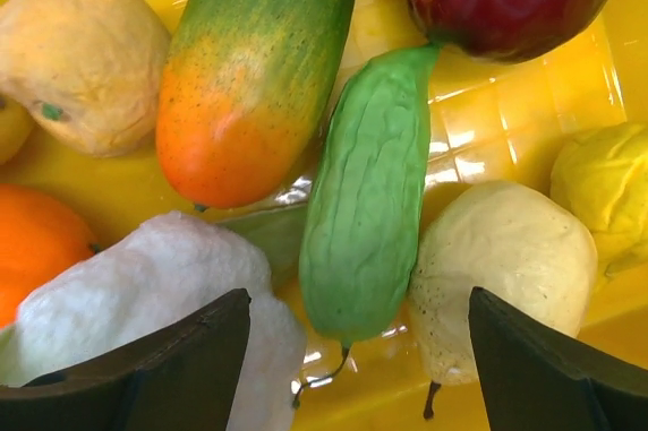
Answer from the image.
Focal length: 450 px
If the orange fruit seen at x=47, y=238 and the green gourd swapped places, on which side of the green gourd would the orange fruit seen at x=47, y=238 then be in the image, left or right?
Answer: right
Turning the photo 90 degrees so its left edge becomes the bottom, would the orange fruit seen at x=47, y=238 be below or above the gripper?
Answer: below
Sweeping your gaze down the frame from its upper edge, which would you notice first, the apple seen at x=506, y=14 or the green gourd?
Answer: the apple
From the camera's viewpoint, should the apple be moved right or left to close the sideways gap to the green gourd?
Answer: left
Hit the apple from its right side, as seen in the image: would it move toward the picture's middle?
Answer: yes
